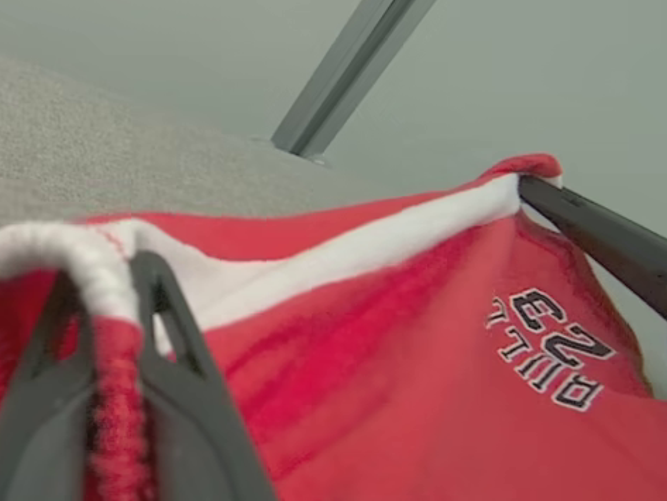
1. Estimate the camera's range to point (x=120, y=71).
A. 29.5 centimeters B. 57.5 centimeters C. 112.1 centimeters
B.
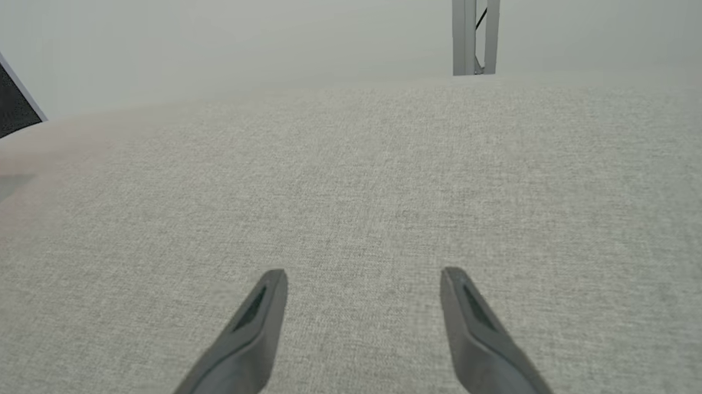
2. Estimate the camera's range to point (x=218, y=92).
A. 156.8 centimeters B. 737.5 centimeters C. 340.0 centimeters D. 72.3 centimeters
D.
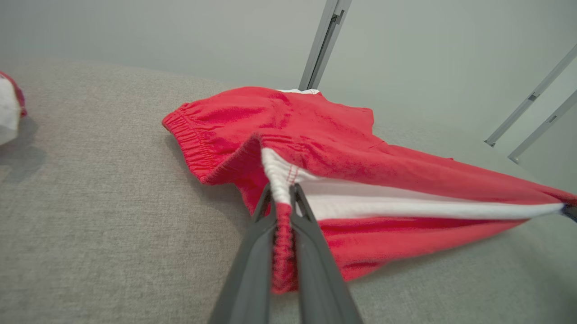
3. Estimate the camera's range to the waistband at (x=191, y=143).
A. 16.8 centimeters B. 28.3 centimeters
A.
